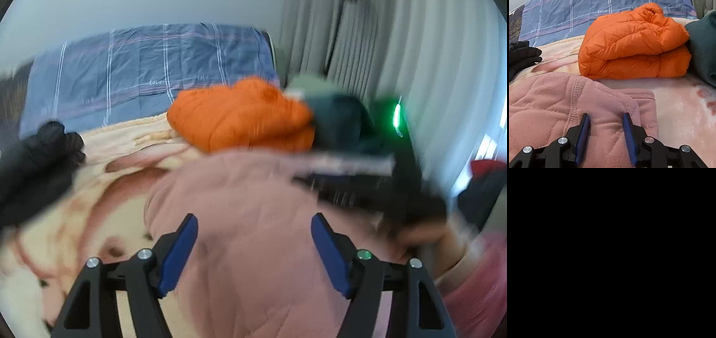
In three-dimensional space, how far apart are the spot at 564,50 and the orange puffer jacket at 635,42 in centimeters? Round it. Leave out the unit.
48

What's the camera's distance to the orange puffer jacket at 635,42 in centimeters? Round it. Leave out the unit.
19

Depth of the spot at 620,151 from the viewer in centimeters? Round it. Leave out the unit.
8

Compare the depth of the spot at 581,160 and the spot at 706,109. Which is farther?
spot at 706,109

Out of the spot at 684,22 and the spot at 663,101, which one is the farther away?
spot at 684,22

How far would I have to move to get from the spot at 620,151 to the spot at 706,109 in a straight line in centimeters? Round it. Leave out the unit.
16

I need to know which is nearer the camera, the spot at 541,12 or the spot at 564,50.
spot at 564,50

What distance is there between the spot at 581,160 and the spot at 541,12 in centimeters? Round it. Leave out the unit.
120

